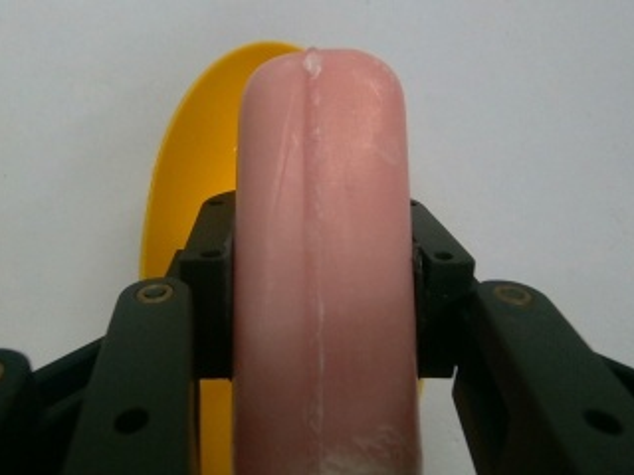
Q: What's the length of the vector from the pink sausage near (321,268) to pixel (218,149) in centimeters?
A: My estimate is 7.5 centimeters.
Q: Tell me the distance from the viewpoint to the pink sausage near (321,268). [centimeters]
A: Close to 6.2 centimeters.
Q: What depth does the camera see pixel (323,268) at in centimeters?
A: It's roughly 6.2 centimeters from the lens.
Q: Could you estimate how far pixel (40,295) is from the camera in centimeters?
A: It's 15.1 centimeters away.
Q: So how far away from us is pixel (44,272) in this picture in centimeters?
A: Maybe 15.3 centimeters.
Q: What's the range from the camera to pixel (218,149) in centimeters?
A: 12.4 centimeters from the camera.
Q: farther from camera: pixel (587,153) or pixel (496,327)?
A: Pixel (587,153) is further away.
